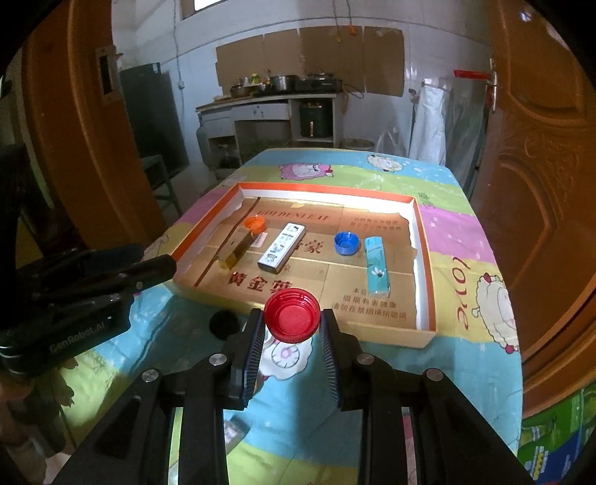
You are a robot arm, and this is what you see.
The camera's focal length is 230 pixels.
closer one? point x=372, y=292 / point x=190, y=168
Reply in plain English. Looking at point x=372, y=292 and point x=190, y=168, the camera sits closer to point x=372, y=292.
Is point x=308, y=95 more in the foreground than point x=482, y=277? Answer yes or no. No
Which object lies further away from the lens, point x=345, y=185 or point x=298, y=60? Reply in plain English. Comparing point x=345, y=185 with point x=298, y=60, the object at greater depth is point x=298, y=60.
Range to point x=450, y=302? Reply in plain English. The range from the camera to point x=450, y=302 is 8.2 inches.
